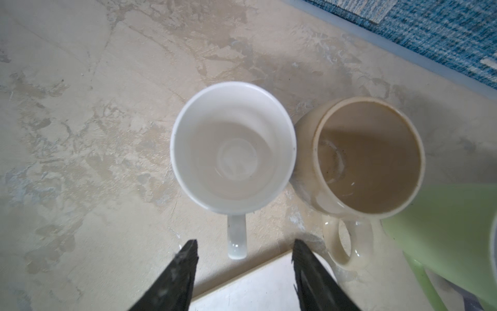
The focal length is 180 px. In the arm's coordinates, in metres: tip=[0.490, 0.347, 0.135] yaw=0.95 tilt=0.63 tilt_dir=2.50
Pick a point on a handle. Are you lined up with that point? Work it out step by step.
Handle: pixel (237, 226)
Spot straight below the gripper: (242, 238)
Gap right in the picture ≈ -0.004 m
Gap up in the picture ≈ 0.008 m
Picture right, in the arm's axes = (cos(yaw), sin(yaw)) = (cos(0.95), sin(0.95)) = (0.582, 0.813)
Picture up, in the arm's axes = (-sin(yaw), cos(yaw)) = (-0.813, 0.582)
Move = gap right × picture right + gap up × picture up = -0.004 × (0.582, 0.813) + 0.008 × (-0.813, 0.582) = (-0.009, 0.001) m
Target = tip + move = (0.490, 0.347) + (-0.009, 0.001) = (0.481, 0.348) m
Length of the move = √((-0.009)² + 0.001²) = 0.009 m
Lined up (within 0.02 m)? 0.009 < 0.02, so yes
